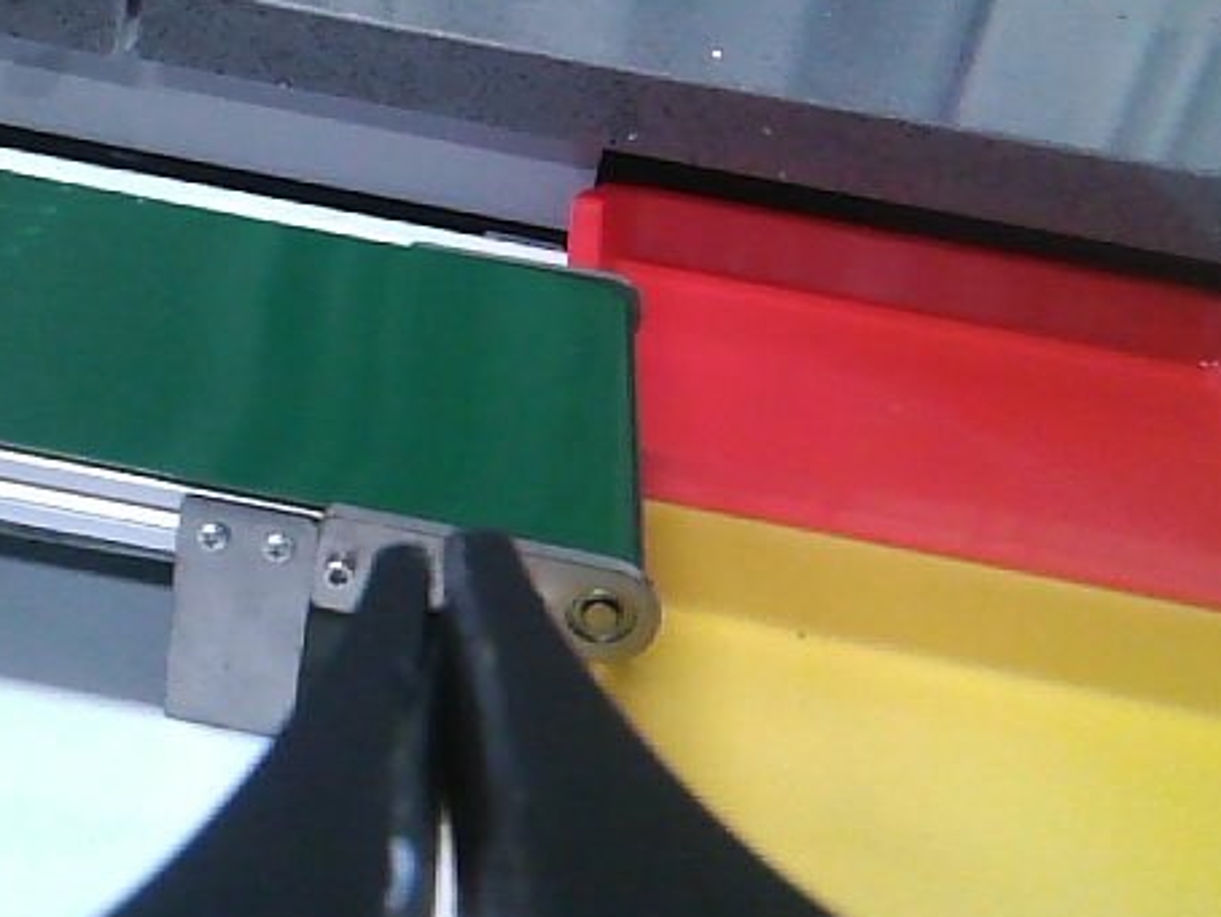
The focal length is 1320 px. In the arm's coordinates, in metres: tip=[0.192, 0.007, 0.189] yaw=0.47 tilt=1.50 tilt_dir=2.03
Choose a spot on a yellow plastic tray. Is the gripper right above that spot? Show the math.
Yellow plastic tray: at (996, 762)
Going straight down, the gripper lands: below the picture
Error right in the picture ≈ 0.171 m
Error up in the picture ≈ 0.184 m
Picture right, in the arm's axes = (cos(yaw), sin(yaw)) = (cos(0.47), sin(0.47)) = (0.892, 0.453)
Picture up, in the arm's axes = (-sin(yaw), cos(yaw)) = (-0.453, 0.892)
Move = error right · picture right + error up · picture up = 0.171 · (0.892, 0.453) + 0.184 · (-0.453, 0.892) = (0.069, 0.242) m
Target = tip + move = (0.192, 0.007) + (0.069, 0.242) = (0.261, 0.249) m
Distance to move = √(0.069² + 0.242²) = 0.252 m
Lined up (within 0.02 m)? 0.252 ≥ 0.02, so no
